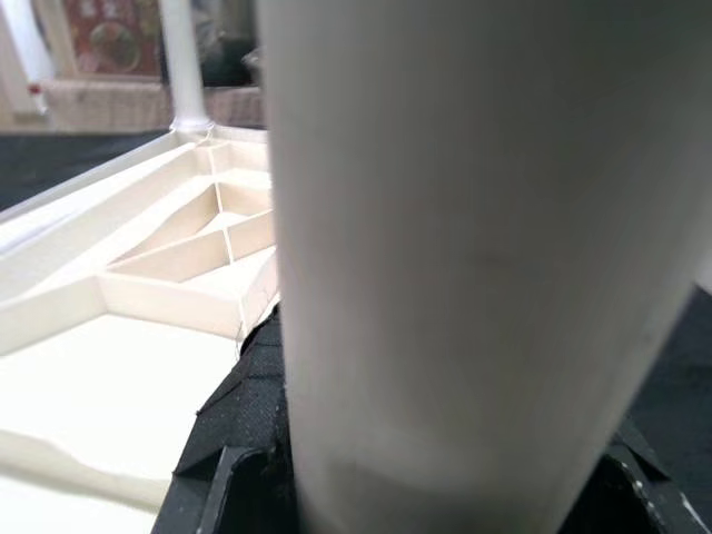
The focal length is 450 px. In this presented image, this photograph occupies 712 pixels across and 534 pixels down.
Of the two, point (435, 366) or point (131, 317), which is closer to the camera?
point (435, 366)

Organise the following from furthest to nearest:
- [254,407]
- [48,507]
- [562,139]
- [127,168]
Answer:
[127,168], [48,507], [254,407], [562,139]

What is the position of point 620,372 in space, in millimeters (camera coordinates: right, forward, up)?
(31, 53, -13)

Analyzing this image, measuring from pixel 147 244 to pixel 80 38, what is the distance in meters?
0.734

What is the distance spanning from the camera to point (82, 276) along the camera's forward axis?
223 mm

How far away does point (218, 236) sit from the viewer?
0.861 ft

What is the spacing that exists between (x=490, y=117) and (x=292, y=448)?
0.159 feet

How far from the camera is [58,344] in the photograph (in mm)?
210

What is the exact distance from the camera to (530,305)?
0.045m

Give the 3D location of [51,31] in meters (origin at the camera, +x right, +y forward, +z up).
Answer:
(-0.536, 0.780, 0.406)

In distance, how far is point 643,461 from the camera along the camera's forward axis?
0.209ft

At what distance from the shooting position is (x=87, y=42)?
78.8 cm

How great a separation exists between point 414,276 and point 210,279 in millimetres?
224

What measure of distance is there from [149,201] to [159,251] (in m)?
0.097

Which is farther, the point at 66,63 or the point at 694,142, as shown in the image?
the point at 66,63

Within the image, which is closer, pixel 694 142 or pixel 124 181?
pixel 694 142

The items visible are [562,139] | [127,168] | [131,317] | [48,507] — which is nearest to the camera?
[562,139]

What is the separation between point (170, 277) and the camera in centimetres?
24.2

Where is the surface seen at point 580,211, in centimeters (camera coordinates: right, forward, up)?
(2.0, 4.1, 0.5)

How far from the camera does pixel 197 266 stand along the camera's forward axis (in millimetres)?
253

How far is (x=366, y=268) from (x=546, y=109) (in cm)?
2.2

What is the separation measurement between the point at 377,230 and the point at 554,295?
0.019 metres

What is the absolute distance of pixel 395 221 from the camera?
0.143 feet
